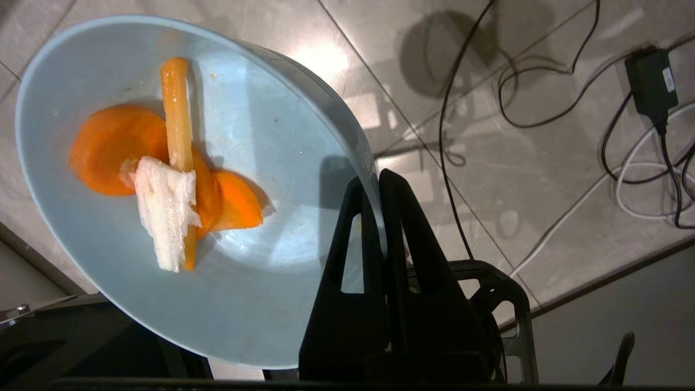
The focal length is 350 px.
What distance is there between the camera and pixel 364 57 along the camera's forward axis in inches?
26.38

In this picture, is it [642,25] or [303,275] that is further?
[642,25]

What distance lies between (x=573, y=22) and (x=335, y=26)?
42.8 cm

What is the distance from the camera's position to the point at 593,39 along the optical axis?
0.630 metres

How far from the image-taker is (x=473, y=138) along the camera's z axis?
71.6 centimetres

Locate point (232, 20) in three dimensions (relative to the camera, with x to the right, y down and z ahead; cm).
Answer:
(-22.1, -33.3, 66.2)

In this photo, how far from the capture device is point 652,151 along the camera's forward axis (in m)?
0.696

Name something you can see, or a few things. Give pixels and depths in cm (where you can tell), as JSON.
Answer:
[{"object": "scraps", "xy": [168, 168]}, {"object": "dish", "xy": [261, 260], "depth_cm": 16.0}]

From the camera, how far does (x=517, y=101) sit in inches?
26.80

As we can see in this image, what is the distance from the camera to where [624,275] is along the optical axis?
79.8cm

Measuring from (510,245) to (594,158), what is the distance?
250 mm

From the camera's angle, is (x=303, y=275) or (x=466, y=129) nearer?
(x=303, y=275)

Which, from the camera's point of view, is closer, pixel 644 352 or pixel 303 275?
pixel 303 275

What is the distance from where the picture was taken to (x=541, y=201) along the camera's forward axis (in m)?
0.758

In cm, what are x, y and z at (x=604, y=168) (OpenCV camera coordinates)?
(52.7, -5.7, 71.8)

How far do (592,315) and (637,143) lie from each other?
37.8cm

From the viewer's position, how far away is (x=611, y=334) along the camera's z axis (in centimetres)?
71.1

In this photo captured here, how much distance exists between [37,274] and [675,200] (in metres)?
1.568
